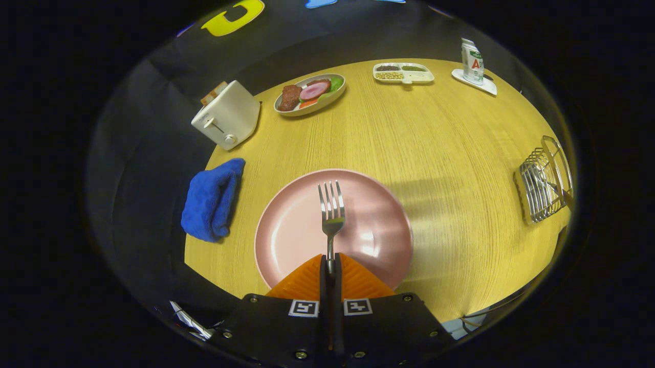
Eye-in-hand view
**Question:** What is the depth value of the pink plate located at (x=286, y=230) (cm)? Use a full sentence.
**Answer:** From the lens, the pink plate located at (x=286, y=230) is about 20.7 cm away.

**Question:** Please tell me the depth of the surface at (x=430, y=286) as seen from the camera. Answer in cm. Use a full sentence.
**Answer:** The distance from the camera to the surface at (x=430, y=286) is 12.5 cm.

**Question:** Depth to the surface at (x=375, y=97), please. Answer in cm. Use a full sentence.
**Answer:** In camera coordinates, the surface at (x=375, y=97) has a depth of 28.7 cm.

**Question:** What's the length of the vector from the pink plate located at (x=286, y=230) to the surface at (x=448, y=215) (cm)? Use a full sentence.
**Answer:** Taking depth into account, the pink plate located at (x=286, y=230) and the surface at (x=448, y=215) are 19.7 cm apart.

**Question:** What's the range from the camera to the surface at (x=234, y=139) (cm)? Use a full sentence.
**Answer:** The estimated depth of the surface at (x=234, y=139) from the camera is 34.1 cm.

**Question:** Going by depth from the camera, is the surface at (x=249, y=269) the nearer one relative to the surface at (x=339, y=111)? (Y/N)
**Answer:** Y.

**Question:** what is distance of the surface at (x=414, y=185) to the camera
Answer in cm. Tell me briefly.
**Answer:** The surface at (x=414, y=185) sits 18.4 cm from the camera.

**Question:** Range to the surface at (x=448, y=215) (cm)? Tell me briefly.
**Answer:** The depth of the surface at (x=448, y=215) is 15.4 cm.

